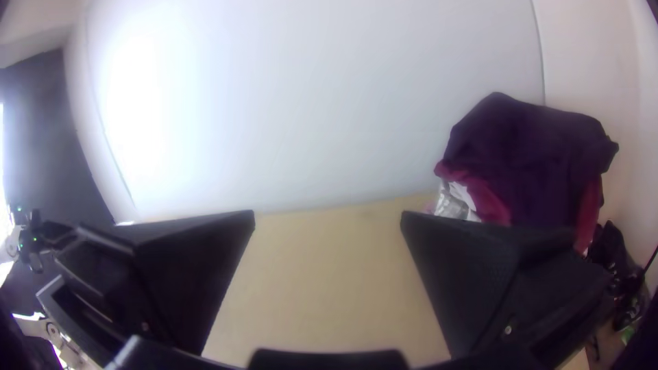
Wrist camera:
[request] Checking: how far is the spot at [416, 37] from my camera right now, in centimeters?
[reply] about 49.3 cm
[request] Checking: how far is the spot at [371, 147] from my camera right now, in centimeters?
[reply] about 61.8 cm
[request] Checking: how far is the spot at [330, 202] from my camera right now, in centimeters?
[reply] about 70.3 cm
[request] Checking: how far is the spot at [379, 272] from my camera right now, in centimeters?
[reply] about 36.1 cm
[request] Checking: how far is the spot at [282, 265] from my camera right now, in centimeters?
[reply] about 43.1 cm
